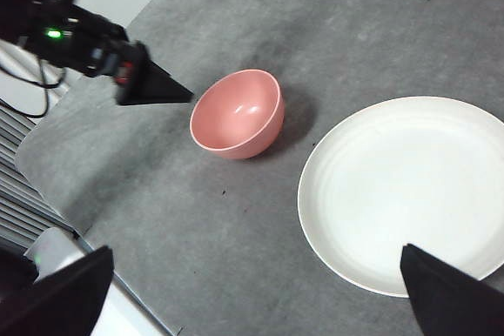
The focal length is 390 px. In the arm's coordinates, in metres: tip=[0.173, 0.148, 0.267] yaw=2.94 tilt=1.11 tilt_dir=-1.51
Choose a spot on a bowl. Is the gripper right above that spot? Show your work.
Bowl: pixel (238, 114)
Spot straight below the gripper: below the picture
Error right in the picture ≈ -0.135 m
Error up in the picture ≈ 0.321 m
Picture right, in the arm's axes = (cos(yaw), sin(yaw)) = (cos(2.94), sin(2.94)) = (-0.980, 0.200)
Picture up, in the arm's axes = (-sin(yaw), cos(yaw)) = (-0.200, -0.980)
Move = error right × picture right + error up × picture up = -0.135 × (-0.980, 0.200) + 0.321 × (-0.200, -0.980) = (0.068, -0.342) m
New position = tip + move = (0.173, 0.148) + (0.068, -0.342) = (0.241, -0.194) m
Distance to move = √(0.068² + (-0.342)²) = 0.349 m
Lined up (within 0.02 m)? 0.349 ≥ 0.02, so no
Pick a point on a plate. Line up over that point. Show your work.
Plate: pixel (426, 172)
Spot straight below the gripper: below the picture
Error right in the picture ≈ 0.062 m
Error up in the picture ≈ 0.172 m
Picture right, in the arm's axes = (cos(yaw), sin(yaw)) = (cos(2.94), sin(2.94)) = (-0.980, 0.200)
Picture up, in the arm's axes = (-sin(yaw), cos(yaw)) = (-0.200, -0.980)
Move = error right × picture right + error up × picture up = 0.062 × (-0.980, 0.200) + 0.172 × (-0.200, -0.980) = (-0.095, -0.156) m
New position = tip + move = (0.173, 0.148) + (-0.095, -0.156) = (0.078, -0.008) m
Distance to move = √((-0.095)² + (-0.156)²) = 0.183 m
Lined up to begin with (within 0.02 m)? 0.183 ≥ 0.02, so no
